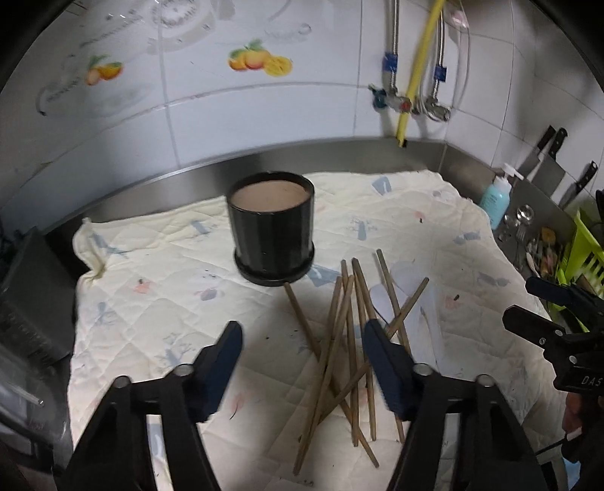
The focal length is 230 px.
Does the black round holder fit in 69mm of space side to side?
No
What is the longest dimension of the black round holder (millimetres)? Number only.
150
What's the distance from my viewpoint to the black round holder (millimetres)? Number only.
250
